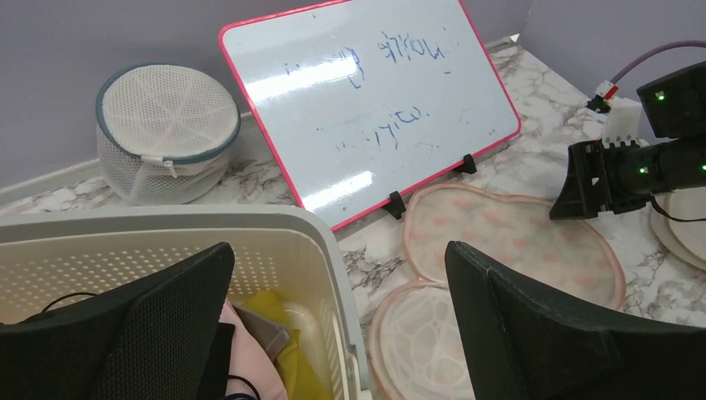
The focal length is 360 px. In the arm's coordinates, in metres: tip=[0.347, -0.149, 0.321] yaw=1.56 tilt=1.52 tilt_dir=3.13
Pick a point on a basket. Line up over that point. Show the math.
Basket: pixel (167, 117)
Where the gripper would land: (327, 381)
Gap right in the image ≈ -0.213 m
Gap up in the image ≈ 0.286 m
Image right, in the arm's axes = (cos(yaw), sin(yaw)) = (cos(1.56), sin(1.56)) = (0.011, 1.000)
Image up, in the arm's axes = (-sin(yaw), cos(yaw)) = (-1.000, 0.011)
Move = gap right × image right + gap up × image up = -0.213 × (0.011, 1.000) + 0.286 × (-1.000, 0.011) = (-0.288, -0.210) m
Goal = tip + move = (0.347, -0.149) + (-0.288, -0.210) = (0.059, -0.359) m
Length of the move = √((-0.288)² + (-0.210)²) = 0.356 m
Lined up before the move (within 0.02 m)? 0.356 ≥ 0.02, so no
